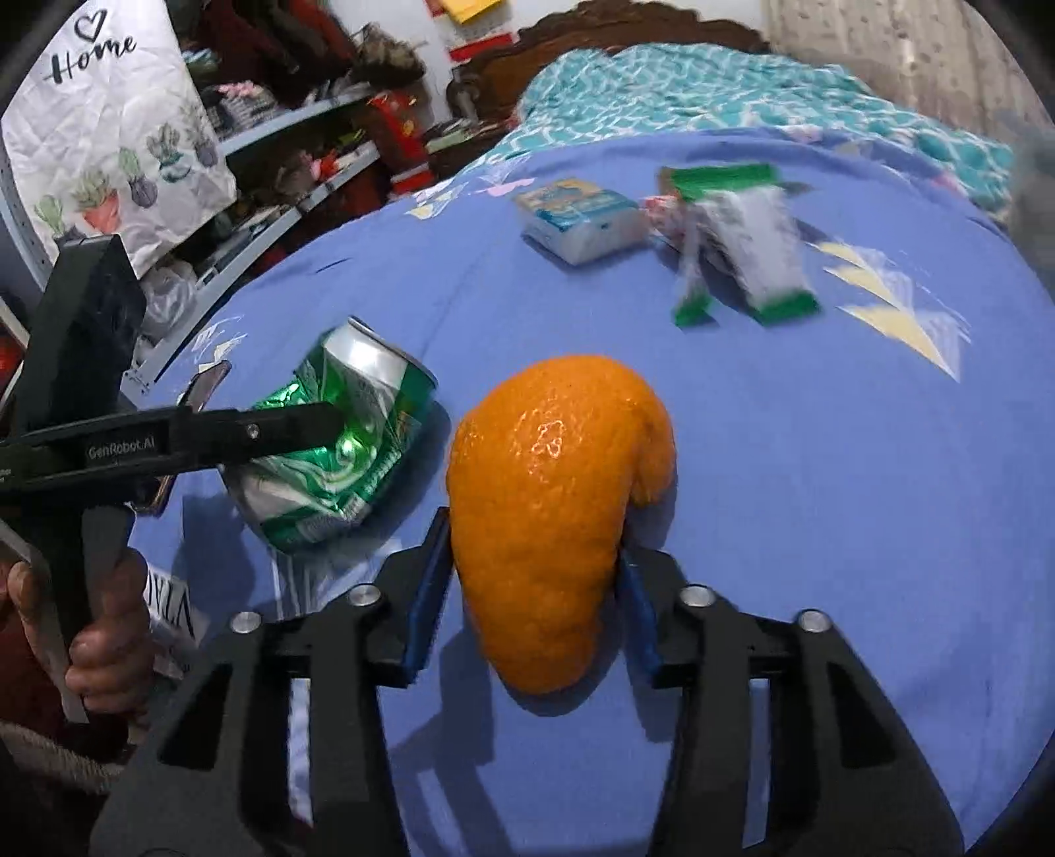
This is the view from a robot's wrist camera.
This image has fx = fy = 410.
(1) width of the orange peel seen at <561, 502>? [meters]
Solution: 0.047 m
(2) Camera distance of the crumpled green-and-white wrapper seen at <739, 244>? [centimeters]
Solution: 16.7 cm
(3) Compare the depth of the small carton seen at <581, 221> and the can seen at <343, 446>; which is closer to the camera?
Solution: the can
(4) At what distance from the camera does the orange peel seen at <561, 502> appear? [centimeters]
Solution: 8.7 cm
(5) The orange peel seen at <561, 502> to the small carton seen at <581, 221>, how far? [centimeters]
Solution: 20.0 cm
